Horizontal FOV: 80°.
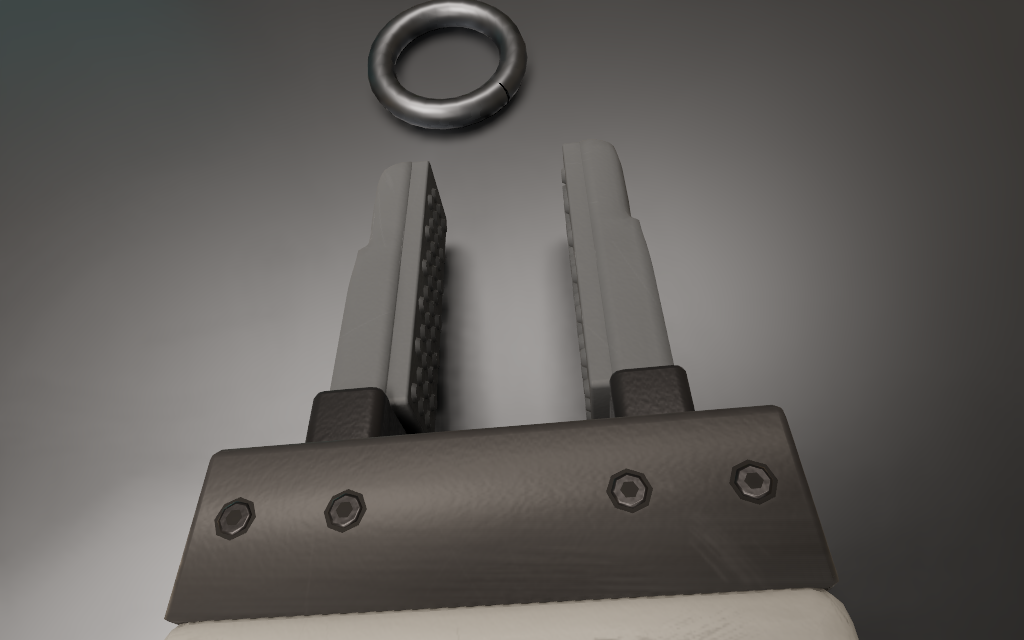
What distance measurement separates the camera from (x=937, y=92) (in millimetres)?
147

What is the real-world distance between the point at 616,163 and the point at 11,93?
0.547 feet

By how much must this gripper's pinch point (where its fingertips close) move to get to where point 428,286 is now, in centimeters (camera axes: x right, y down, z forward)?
(-1.2, 2.3, -2.0)

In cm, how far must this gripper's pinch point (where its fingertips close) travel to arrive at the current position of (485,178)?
2.0

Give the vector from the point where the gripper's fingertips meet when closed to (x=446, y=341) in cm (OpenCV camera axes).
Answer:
(-1.2, 3.3, 0.3)

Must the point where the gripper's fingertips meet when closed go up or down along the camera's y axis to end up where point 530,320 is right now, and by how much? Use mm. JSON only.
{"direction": "down", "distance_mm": 29}

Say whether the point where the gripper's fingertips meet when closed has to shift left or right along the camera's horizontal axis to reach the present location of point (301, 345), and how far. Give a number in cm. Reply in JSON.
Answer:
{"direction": "left", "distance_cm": 4.3}

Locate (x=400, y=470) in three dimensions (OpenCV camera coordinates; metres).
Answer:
(-0.013, 0.017, 0.071)

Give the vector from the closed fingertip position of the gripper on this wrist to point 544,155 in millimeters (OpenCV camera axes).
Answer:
(10, -11, 20)

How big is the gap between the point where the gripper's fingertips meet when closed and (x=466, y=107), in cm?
3.1

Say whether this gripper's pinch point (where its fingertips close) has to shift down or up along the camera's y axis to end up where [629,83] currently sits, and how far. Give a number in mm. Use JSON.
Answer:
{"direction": "up", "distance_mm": 31}

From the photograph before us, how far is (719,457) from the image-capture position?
6.7 cm

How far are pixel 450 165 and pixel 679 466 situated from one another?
102 mm

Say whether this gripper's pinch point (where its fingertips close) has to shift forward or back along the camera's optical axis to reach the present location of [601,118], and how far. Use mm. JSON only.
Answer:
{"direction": "forward", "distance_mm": 23}

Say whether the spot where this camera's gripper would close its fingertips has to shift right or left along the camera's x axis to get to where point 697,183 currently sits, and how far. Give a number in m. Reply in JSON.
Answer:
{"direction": "right", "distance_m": 0.045}

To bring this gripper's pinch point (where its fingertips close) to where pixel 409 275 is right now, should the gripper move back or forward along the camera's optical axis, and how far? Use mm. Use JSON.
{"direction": "back", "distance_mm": 24}

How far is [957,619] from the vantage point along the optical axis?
0.105 m

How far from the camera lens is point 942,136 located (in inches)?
5.59

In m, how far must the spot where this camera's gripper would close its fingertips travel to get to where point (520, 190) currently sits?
0.017
